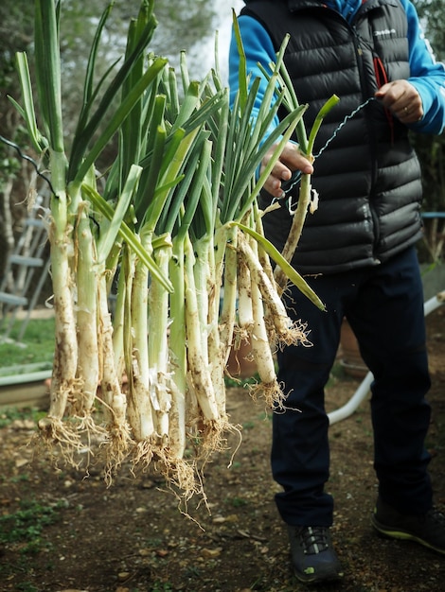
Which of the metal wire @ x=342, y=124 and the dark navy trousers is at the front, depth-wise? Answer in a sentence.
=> The metal wire is closer to the camera.
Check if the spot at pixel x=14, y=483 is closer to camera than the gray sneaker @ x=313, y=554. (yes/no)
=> no
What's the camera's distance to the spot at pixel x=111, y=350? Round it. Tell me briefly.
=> 1.8m, roughly.
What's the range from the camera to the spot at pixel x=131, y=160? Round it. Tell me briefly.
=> Close to 1.8m.
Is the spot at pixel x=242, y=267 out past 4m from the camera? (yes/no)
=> no
